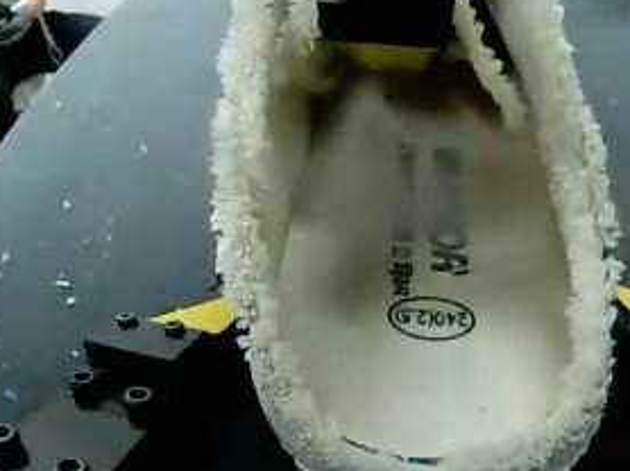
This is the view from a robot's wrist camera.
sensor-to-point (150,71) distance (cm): 26.2
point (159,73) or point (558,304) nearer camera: point (558,304)
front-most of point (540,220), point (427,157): point (540,220)
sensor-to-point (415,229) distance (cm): 11.6
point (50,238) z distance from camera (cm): 17.3
